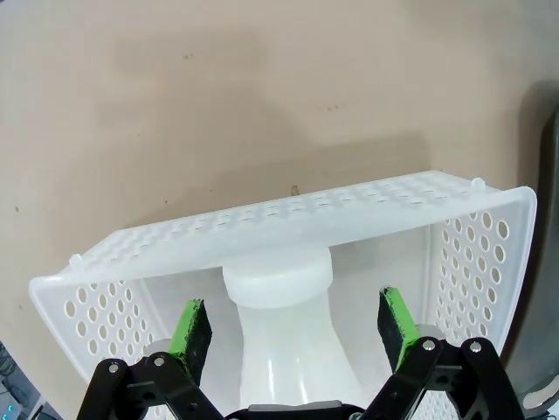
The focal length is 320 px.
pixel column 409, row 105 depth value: 6.1 inches.
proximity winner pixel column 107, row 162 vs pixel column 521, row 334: Pixel column 107, row 162.
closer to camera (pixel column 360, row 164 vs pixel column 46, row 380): Pixel column 360, row 164.
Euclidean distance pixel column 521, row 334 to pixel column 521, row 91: 8.7 inches.
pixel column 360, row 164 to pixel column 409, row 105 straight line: 1.7 inches.
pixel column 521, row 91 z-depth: 5.9 inches.
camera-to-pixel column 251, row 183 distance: 6.5 inches.
